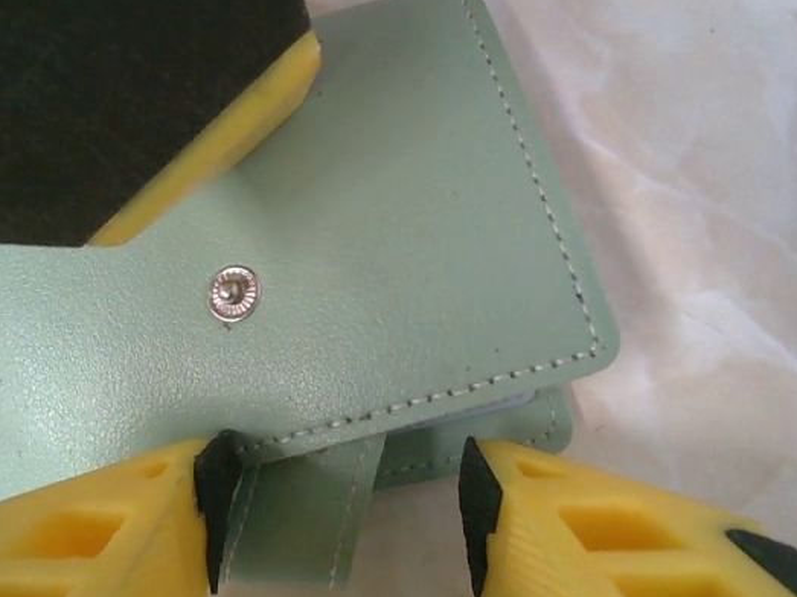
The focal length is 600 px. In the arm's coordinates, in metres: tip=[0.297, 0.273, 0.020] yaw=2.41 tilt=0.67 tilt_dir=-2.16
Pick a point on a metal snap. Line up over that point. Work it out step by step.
Metal snap: at (236, 290)
Where the gripper would land: (344, 470)
Error right in the picture ≈ -0.016 m
Error up in the picture ≈ 0.027 m
Picture right, in the arm's axes = (cos(yaw), sin(yaw)) = (cos(2.41), sin(2.41)) = (-0.744, 0.668)
Picture up, in the arm's axes = (-sin(yaw), cos(yaw)) = (-0.668, -0.744)
Move = error right · picture right + error up · picture up = -0.016 · (-0.744, 0.668) + 0.027 · (-0.668, -0.744) = (-0.006, -0.031) m
Target = tip + move = (0.297, 0.273) + (-0.006, -0.031) = (0.291, 0.242) m
Length of the move = √((-0.006)² + (-0.031)²) = 0.032 m
Lined up before moving (within 0.02 m)? 0.032 ≥ 0.02, so no
